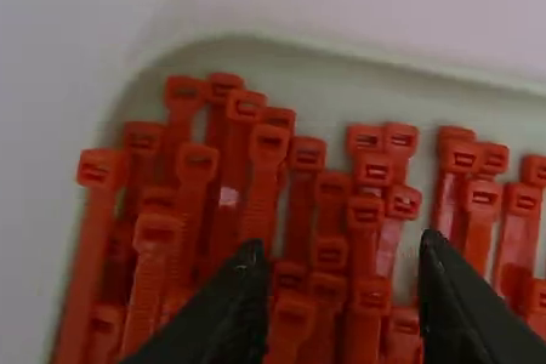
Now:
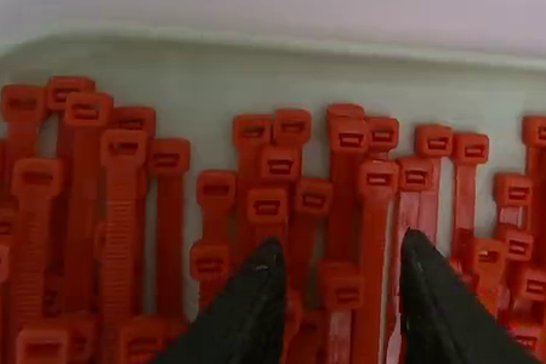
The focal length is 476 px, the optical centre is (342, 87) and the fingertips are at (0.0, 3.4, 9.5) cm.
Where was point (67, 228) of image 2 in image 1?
[213, 212]
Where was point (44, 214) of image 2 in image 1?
[201, 196]
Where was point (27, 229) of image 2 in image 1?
[186, 208]
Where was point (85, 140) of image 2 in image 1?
[238, 133]
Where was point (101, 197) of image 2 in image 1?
[246, 186]
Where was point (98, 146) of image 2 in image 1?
[249, 139]
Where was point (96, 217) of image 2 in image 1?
[240, 204]
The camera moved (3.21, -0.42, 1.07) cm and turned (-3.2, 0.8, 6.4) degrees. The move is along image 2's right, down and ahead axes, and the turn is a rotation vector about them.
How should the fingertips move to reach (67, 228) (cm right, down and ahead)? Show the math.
Same point in image 1: (213, 212)
Lens distortion: small
Without the rotation = (213, 212) rotated by (3.2, -0.8, -6.4) degrees = (221, 198)
Shift in x = 221 − 67 = 154 px
Pixels from centre = 221 − 342 = -121 px
Depth = (focal length × move right − pixels from centre × move ahead) / shift = (476 × 3.21 − (-121) × 1.07) / 154 = (1527.96 − (-129.47)) / 154 = 1657.43 / 154 = 10.8 cm
Right of the camera = (x − centre x) × depth / focal length = (67 − 342) × 10.8 / 476 = -6.2 cm
Down from the camera = (y − centre y) × depth / focal length = (228 − 87) × 10.8 / 476 = 3.2 cm
From the fingertips = (right, down, depth) − fingertips = (-6.2, 3.2, 10.8) − (0.0, 3.4, 9.5) = (-6.2, -0.2, 1.3) cm
Between the fingers? no
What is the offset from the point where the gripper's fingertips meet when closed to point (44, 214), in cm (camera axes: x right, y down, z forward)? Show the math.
Same point in image 1: (201, 196)
Lens distortion: small
Without the rotation = (201, 196) rotated by (3.2, -0.8, -6.4) degrees = (207, 184)
Shift in x = 207 − 44 = 163 px
Pixels from centre = 207 − 342 = -135 px
Depth = (focal length × move right − pixels from centre × move ahead) / shift = (476 × 3.21 − (-135) × 1.07) / 163 = (1527.96 − (-144.45)) / 163 = 1672.41 / 163 = 10.3 cm
Right of the camera = (x − centre x) × depth / focal length = (44 − 342) × 10.3 / 476 = -6.4 cm
Down from the camera = (y − centre y) × depth / focal length = (214 − 87) × 10.3 / 476 = 2.7 cm
From the fingertips = (right, down, depth) − fingertips = (-6.4, 2.7, 10.3) − (0.0, 3.4, 9.5) = (-6.4, -0.7, 0.8) cm
Between the fingers? no
